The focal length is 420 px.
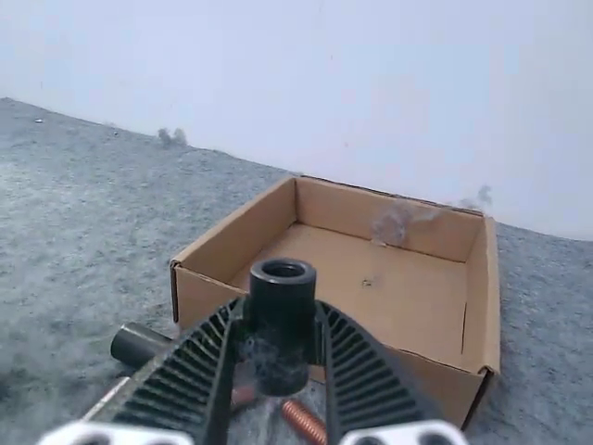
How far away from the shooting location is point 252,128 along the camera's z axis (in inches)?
20.58

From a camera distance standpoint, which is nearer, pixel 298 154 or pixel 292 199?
pixel 292 199

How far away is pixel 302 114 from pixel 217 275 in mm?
276

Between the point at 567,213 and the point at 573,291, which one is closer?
the point at 573,291

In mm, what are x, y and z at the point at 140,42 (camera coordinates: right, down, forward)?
(-212, -234, 542)

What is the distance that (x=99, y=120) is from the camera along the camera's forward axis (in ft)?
2.028

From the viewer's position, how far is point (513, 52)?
14.97 inches

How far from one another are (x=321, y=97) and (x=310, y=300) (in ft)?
1.276

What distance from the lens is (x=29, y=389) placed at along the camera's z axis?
183 mm

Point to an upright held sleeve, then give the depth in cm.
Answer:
(280, 278), 11.4 cm

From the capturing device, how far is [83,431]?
70mm

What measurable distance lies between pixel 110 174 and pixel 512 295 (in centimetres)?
38.5

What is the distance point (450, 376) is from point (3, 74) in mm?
795

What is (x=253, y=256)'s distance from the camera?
0.321m

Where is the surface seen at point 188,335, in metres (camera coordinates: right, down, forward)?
(-0.029, 0.028, 0.103)

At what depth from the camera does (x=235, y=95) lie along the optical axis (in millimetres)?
515

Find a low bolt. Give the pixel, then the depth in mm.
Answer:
[301,419], 185 mm

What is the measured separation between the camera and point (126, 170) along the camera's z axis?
0.448m
